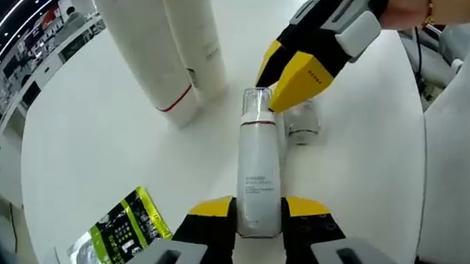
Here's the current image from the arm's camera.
The distance of the tall white tube at [135, 16] from the red-banded bottle at [191, 24] is about 2.0 inches.
Looking through the camera, the slim white bottle at [259, 176] is about 4.2 inches away.
In reality, the slim white bottle at [259, 176] is 1.0 inches wide.
In camera coordinates, the tall white tube has a depth of 3.5 inches.
